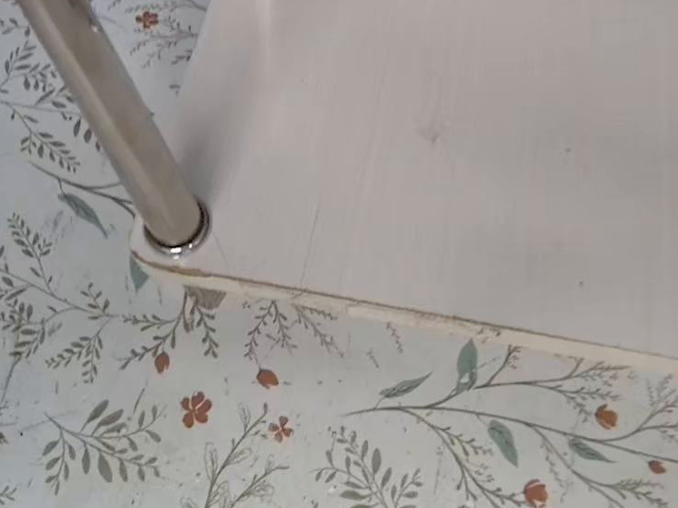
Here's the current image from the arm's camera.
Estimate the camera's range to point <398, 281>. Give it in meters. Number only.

0.274

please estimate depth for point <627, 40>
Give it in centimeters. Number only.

33.1

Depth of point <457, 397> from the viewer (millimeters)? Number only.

316

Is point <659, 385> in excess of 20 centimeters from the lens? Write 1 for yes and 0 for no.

1

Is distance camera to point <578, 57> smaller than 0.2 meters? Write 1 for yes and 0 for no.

0

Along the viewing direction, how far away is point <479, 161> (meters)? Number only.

0.300

